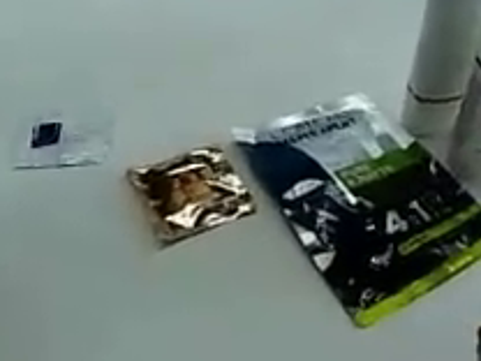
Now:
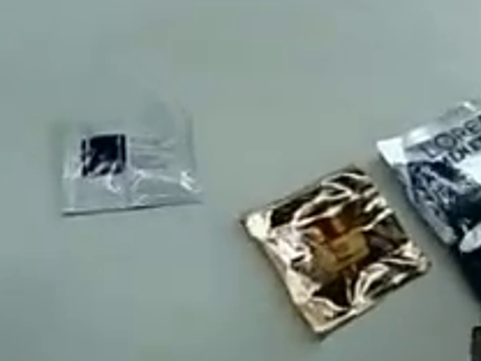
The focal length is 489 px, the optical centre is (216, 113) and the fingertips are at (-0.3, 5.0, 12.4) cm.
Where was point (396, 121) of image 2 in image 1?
[261, 119]
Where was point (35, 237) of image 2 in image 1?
out of view
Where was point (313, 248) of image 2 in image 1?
[172, 193]
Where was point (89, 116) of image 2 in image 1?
[41, 111]
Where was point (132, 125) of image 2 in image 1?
[69, 117]
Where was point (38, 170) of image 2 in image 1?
[0, 143]
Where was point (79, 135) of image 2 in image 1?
[33, 123]
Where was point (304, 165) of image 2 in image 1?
[182, 144]
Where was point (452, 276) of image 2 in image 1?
[274, 215]
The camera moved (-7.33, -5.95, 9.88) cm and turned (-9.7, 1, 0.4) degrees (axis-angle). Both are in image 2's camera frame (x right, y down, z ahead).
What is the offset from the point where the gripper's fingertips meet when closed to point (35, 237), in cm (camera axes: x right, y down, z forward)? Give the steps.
In image 1: out of view, so can't triangulate
Depth by eye ≈ 20.4 cm
Right of the camera ≈ -8.1 cm
Down from the camera ≈ 5.6 cm
Offset = (right, down, depth) - fingertips = (-8.1, 5.6, 20.4) - (-0.3, 5.0, 12.4) = (-7.8, 0.6, 8.0) cm
Between the fingers? no
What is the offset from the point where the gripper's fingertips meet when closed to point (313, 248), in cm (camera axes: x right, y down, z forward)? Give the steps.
In image 1: (172, 193)
Lens distortion: small
Without the rotation = (172, 193) rotated by (9.7, -1, -0.4) degrees = (164, 110)
Disparity in x = 164 - 313 = -149 px
Pixels from centre = 164 - 216 = -52 px
Depth = (focal length · move right - pixels from centre · move ahead) / disparity = (489 · (-7.33) - (-52) · 9.88) / (-149) = (-3584.37 - (-513.76)) / (-149) = -3070.61 / (-149) = 20.6 cm
Right of the camera ≈ 4.2 cm
Down from the camera ≈ 5.9 cm
Offset = (right, down, depth) - fingertips = (4.2, 5.9, 20.6) - (-0.3, 5.0, 12.4) = (4.5, 0.9, 8.2) cm
Between the fingers? no
